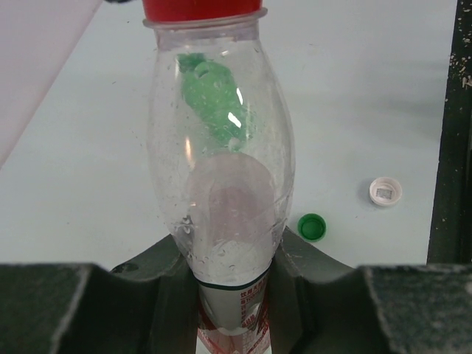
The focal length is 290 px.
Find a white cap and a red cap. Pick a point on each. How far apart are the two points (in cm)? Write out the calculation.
White cap: at (386, 192), depth ~ 30.7 cm
Red cap: at (171, 11), depth ~ 6.8 cm
Difference in the image plane ~ 18.2 cm
Depth difference = 30.7 - 6.8 = 23.9 cm
Total distance = sqrt(difference in the image plane**2 + depth difference**2) = sqrt(18.2**2 + 23.9**2) = 30.0 cm
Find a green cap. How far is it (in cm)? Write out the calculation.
Pixel: (312, 225)
Edge pixels: (302, 217), (321, 237)
Apparent size = sqrt((321 - 302)**2 + (237 - 217)**2) = 28 px
Actual size ~ 2.9 cm
Depth = focal length * actual size / apparent size = 290 * 2.9 / 28 = 30.0 cm
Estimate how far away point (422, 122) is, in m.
0.33
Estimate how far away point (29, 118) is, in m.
0.57
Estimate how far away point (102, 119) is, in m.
0.51
